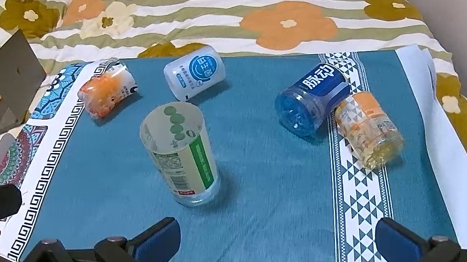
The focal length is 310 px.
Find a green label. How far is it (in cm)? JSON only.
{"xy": [196, 146], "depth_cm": 25.7}
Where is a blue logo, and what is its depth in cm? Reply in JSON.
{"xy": [203, 65], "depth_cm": 38.5}
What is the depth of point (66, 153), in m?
0.367
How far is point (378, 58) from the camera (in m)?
0.480
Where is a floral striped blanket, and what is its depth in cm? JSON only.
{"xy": [260, 6], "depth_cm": 89.8}
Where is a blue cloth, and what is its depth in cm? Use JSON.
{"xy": [265, 242], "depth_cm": 30.1}
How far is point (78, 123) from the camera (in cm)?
39.9
